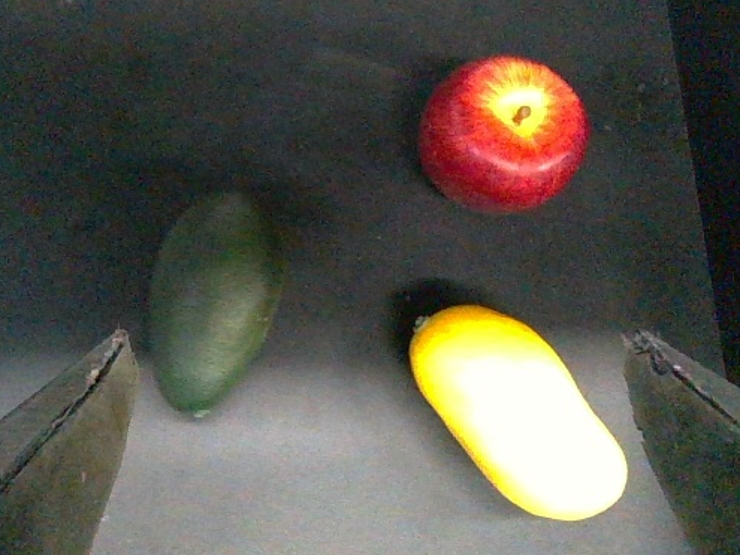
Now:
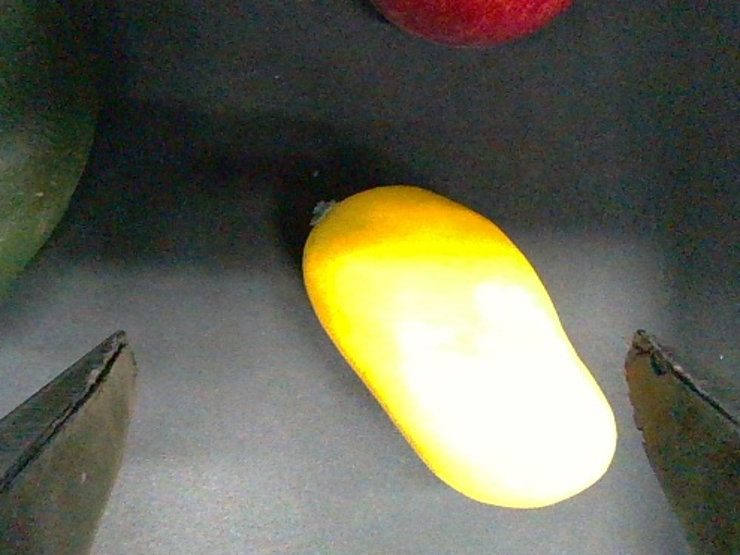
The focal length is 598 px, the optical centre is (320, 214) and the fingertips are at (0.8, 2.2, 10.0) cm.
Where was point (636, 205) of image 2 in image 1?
[628, 309]
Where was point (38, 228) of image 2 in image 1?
[261, 340]
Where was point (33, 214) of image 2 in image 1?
[262, 331]
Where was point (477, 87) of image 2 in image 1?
[511, 239]
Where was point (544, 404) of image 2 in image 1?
[573, 440]
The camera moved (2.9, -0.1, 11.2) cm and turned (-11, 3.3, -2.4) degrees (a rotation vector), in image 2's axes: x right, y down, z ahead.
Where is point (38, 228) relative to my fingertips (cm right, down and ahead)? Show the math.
In image 1: (261, 340)
Lens distortion: small
Without the rotation = (261, 340) rotated by (11, -3.3, 2.4) degrees = (225, 221)
Disparity in x = 225 - 38 = 187 px
Pixels from centre = 225 - 320 = -95 px
Depth = (focal length · move right - pixels from centre · move ahead) / disparity = (598 · 2.9 - (-95) · 11.2) / 187 = (1734.2 - (-1064)) / 187 = 2798.2 / 187 = 15.0 cm
Right of the camera = (x - centre x) · depth / focal length = (38 - 320) · 15.0 / 598 = -7.1 cm
Down from the camera = (y - centre y) · depth / focal length = (228 - 214) · 15.0 / 598 = 0.4 cm
Offset = (right, down, depth) - fingertips = (-7.1, 0.4, 15.0) - (0.8, 2.2, 10.0) = (-7.9, -1.8, 5.0) cm
Between the fingers? no
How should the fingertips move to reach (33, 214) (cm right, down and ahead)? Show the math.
In image 1: (262, 331)
Lens distortion: small
Without the rotation = (262, 331) rotated by (11, -3.3, 2.4) degrees = (226, 212)
Disparity in x = 226 - 33 = 193 px
Pixels from centre = 226 - 320 = -94 px
Depth = (focal length · move right - pixels from centre · move ahead) / disparity = (598 · 2.9 - (-94) · 11.2) / 193 = (1734.2 - (-1052.8)) / 193 = 2787 / 193 = 14.4 cm
Right of the camera = (x - centre x) · depth / focal length = (33 - 320) · 14.4 / 598 = -6.9 cm
Down from the camera = (y - centre y) · depth / focal length = (214 - 214) · 14.4 / 598 = 0.0 cm
Offset = (right, down, depth) - fingertips = (-6.9, 0.0, 14.4) - (0.8, 2.2, 10.0) = (-7.7, -2.2, 4.4) cm
Between the fingers? no
